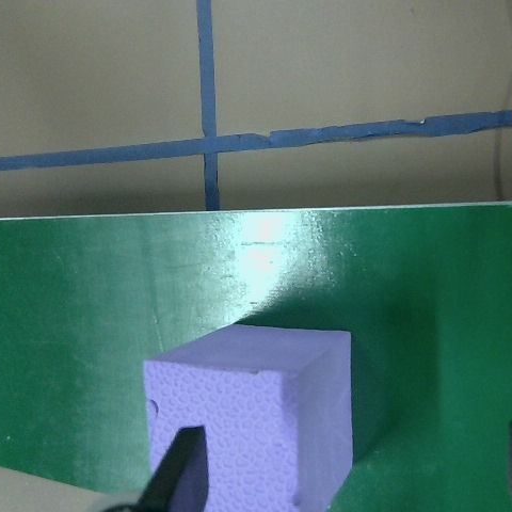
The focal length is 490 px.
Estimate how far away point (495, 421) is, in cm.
19.3
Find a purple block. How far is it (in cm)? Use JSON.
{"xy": [267, 389], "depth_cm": 17.1}
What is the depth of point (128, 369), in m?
0.257
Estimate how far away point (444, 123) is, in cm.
25.6
